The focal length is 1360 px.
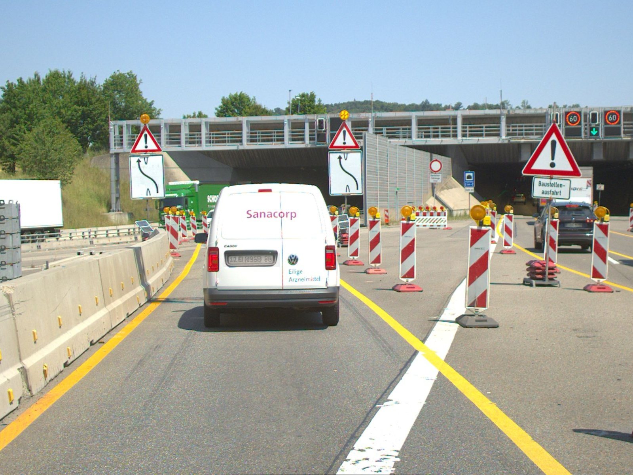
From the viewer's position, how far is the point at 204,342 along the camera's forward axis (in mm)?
15583

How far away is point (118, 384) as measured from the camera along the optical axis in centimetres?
1196

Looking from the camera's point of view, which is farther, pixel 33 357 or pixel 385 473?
pixel 33 357

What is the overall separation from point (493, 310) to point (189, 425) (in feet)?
34.0

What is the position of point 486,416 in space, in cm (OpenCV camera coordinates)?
(125, 130, 992)

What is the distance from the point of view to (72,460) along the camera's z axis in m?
8.52

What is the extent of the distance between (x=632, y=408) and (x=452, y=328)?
22.0 ft

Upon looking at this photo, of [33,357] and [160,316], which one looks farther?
[160,316]

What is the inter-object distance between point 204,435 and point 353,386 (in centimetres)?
267

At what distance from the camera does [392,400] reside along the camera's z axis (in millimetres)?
10781

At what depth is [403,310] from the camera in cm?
2001

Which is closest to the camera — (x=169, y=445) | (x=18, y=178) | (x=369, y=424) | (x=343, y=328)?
(x=169, y=445)

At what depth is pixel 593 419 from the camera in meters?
9.80

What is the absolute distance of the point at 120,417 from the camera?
32.9 ft

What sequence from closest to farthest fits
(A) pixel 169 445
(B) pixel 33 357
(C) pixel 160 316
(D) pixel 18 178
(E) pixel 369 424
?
1. (A) pixel 169 445
2. (E) pixel 369 424
3. (B) pixel 33 357
4. (C) pixel 160 316
5. (D) pixel 18 178

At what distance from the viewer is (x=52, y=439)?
30.1ft

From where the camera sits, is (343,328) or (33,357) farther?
(343,328)

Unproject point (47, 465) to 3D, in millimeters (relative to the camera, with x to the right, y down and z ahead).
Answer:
(-1641, 1383, 8289)

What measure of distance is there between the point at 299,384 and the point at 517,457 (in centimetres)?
378

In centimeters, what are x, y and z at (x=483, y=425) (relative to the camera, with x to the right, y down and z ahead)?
(117, 131, 955)

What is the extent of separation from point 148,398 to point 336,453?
123 inches

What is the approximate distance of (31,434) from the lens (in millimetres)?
9395

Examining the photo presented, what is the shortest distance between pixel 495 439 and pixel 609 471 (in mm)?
936
